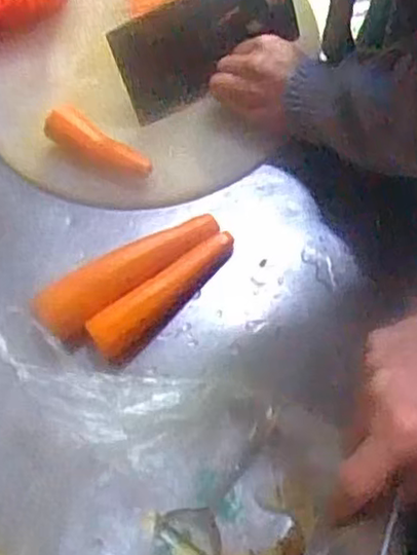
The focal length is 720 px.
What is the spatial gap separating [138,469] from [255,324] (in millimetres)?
162

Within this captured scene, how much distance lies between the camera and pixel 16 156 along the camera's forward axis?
697 millimetres

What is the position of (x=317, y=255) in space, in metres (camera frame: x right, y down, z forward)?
(0.099, -0.020, 0.658)

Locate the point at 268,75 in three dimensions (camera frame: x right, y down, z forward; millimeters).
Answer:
(53, -180, 647)

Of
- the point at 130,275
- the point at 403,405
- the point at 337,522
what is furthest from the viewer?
the point at 130,275

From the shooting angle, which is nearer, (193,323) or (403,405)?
(403,405)

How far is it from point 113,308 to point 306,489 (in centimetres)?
21.6

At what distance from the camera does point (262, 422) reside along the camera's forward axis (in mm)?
574

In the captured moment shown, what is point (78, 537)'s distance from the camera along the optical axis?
21.48 inches

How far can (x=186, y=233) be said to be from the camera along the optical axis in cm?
64.7

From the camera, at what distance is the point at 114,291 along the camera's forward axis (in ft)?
2.005

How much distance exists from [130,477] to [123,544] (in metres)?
0.050

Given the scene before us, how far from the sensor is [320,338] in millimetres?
624

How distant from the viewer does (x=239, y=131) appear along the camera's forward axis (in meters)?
0.670

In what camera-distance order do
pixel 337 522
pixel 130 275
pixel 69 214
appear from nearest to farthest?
pixel 337 522 → pixel 130 275 → pixel 69 214

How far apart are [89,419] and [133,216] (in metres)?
0.218

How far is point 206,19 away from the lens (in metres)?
0.695

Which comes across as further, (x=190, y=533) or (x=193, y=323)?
(x=193, y=323)

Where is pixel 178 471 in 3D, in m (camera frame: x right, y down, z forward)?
(-0.024, 0.155, 0.568)

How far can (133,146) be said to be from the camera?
0.680 m

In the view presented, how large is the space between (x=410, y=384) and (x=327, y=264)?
0.303 m

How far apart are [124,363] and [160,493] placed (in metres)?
0.114
